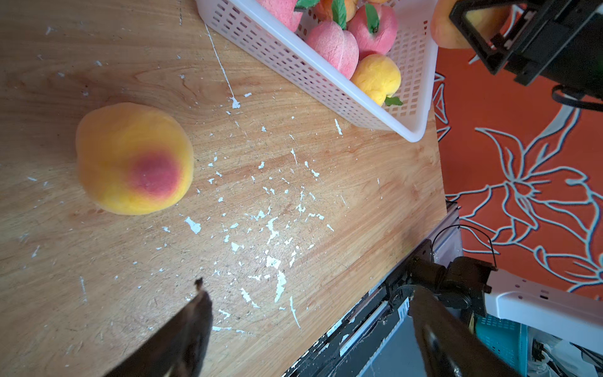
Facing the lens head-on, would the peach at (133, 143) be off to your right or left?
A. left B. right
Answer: B
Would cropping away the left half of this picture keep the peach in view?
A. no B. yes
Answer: A
